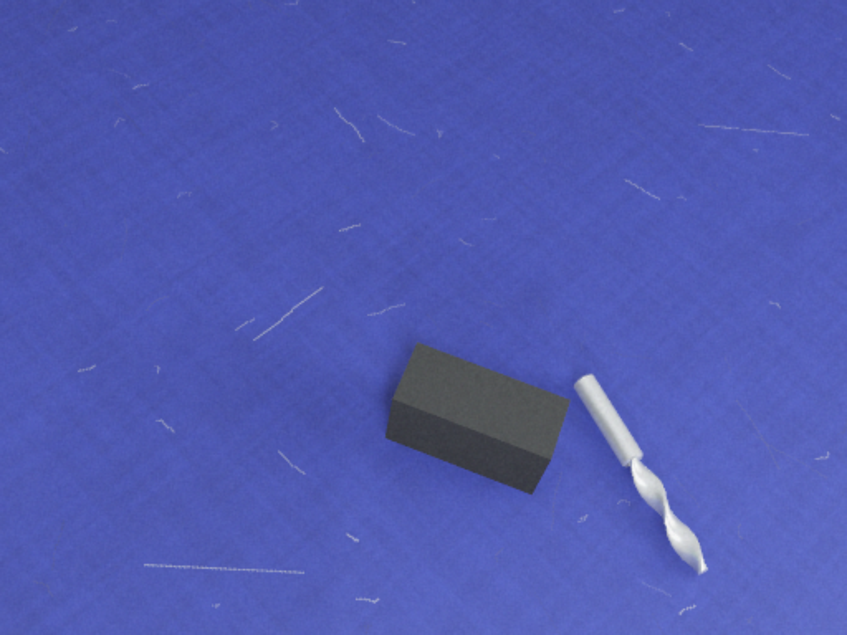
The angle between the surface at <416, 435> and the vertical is 0 deg.
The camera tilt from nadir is 32 deg.
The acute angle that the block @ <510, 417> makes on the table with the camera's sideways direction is 20 deg.
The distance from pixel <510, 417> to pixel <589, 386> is 0.050 m.
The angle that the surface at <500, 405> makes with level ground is 0 deg.
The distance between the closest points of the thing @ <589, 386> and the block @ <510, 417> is 0.017 m.
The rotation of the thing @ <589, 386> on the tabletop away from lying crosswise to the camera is 63 deg.
